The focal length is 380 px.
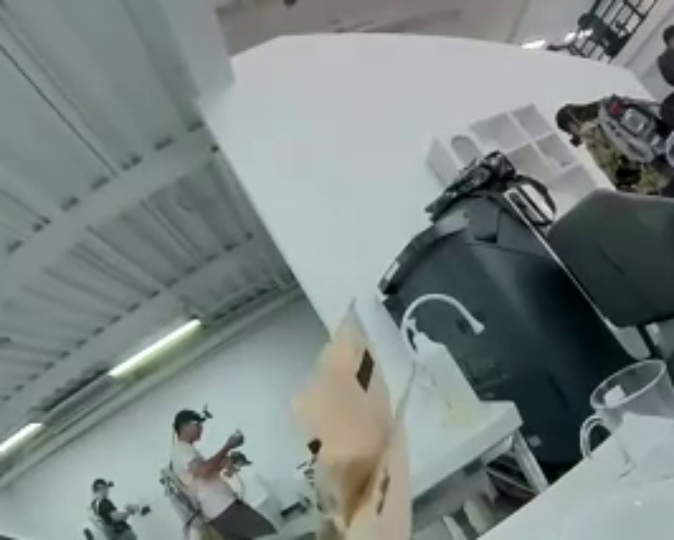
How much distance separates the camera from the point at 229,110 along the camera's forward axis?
189.1 cm

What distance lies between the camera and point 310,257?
5.527 feet

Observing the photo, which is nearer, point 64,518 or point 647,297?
point 647,297

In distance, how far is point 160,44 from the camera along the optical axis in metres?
1.66

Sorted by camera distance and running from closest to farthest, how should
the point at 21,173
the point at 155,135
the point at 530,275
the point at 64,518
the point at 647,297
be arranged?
the point at 647,297, the point at 530,275, the point at 21,173, the point at 155,135, the point at 64,518

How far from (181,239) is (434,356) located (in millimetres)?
2952

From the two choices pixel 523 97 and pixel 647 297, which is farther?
pixel 523 97

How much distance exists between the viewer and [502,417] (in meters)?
0.73

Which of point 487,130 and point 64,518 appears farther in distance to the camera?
point 64,518

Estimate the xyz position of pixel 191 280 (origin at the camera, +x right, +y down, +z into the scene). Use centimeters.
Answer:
(-150.6, 7.7, 388.9)

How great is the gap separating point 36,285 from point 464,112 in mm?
3479

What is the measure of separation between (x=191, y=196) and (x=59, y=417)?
3428 mm

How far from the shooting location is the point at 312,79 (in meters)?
2.98

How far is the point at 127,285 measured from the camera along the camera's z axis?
11.117 ft

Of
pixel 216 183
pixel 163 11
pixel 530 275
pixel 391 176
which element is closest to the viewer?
pixel 530 275

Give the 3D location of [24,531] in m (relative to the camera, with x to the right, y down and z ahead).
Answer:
(-4.167, 3.137, 3.475)

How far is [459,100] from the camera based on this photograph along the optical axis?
287.1cm

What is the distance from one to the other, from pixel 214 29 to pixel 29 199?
1441 millimetres

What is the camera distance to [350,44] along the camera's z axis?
3.21 m

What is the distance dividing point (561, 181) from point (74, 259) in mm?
3611

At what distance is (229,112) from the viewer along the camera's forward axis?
6.190ft

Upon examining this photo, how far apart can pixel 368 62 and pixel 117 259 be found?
2515 millimetres

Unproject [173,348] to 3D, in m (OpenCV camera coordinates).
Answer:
(-1.970, 0.892, 4.366)
